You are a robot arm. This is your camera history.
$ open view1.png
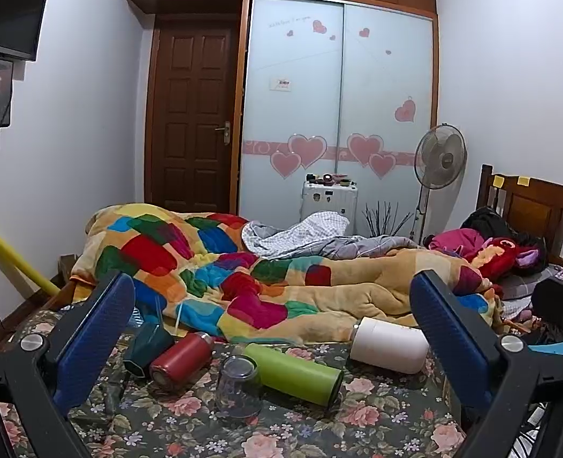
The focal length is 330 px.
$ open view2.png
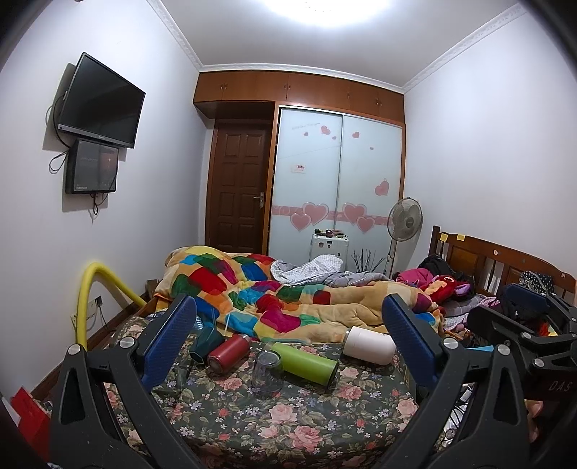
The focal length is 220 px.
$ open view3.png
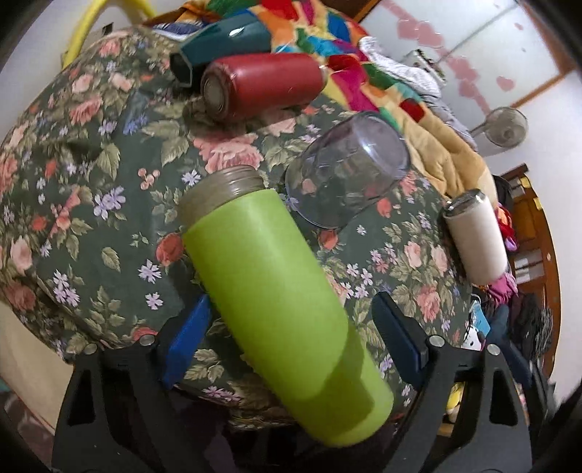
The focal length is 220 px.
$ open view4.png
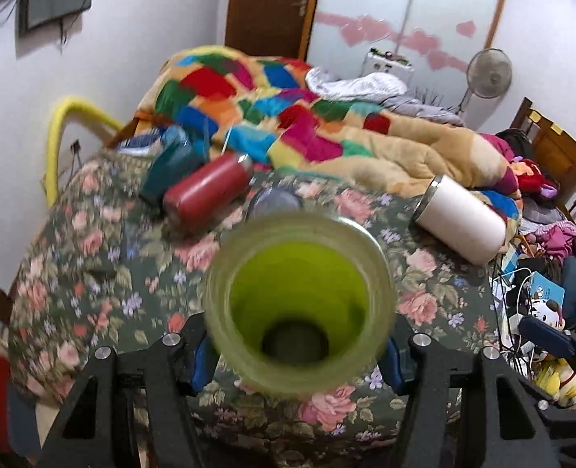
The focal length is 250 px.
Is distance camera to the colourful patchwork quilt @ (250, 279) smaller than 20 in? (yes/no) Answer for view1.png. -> No.
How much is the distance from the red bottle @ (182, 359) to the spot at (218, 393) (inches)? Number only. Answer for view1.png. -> 3.4
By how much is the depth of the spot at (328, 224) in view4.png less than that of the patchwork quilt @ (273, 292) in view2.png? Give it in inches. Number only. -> 37.0
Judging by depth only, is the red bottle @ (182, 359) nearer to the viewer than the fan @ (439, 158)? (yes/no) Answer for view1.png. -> Yes.
